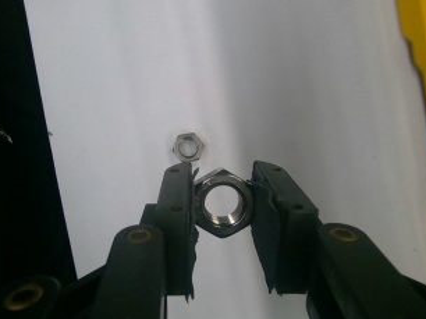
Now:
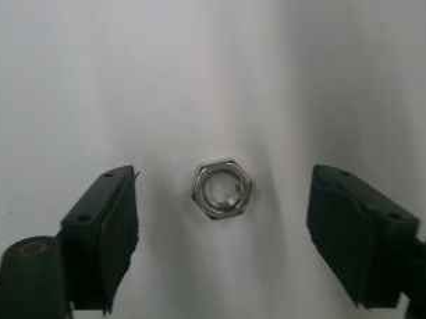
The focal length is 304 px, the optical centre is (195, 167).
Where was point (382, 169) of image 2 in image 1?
[274, 142]
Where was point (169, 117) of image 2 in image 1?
[162, 111]
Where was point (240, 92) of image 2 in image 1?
[200, 99]
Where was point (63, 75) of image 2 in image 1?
[109, 88]
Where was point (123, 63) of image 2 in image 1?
[140, 83]
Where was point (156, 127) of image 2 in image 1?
[156, 116]
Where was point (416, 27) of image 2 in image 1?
[292, 69]
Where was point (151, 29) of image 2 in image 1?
[155, 66]
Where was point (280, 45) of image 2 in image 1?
[221, 76]
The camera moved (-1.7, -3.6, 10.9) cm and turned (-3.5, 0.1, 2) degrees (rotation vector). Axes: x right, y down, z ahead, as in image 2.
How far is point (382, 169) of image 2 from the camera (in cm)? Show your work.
Match in image 1: (274, 142)
Lens distortion: small
Corrected for the turn = (274, 142) rotated by (3.5, -0.1, -2) degrees = (273, 120)
Disparity in x = 273 - 382 = -109 px
Pixels from centre = 273 - 195 = 78 px
Depth = (focal length * move right - pixels from centre * move ahead) / disparity = (304 * (-1.7) - 78 * 10.9) / (-109) = (-516.8 - 850.2) / (-109) = -1367 / (-109) = 12.5 cm
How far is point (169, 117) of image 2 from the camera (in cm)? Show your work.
Match in image 1: (162, 111)
Lens distortion: small
Corrected for the turn = (162, 111) rotated by (3.5, -0.1, -2) degrees = (159, 93)
Disparity in y = 93 - 117 = -24 px
Pixels from centre = 93 - 167 = -74 px
Depth = (focal length * move down - pixels from centre * move ahead) / disparity = (304 * (-3.6) - (-74) * 10.9) / (-24) = (-1094.4 - (-806.6)) / (-24) = -287.8 / (-24) = 12.0 cm
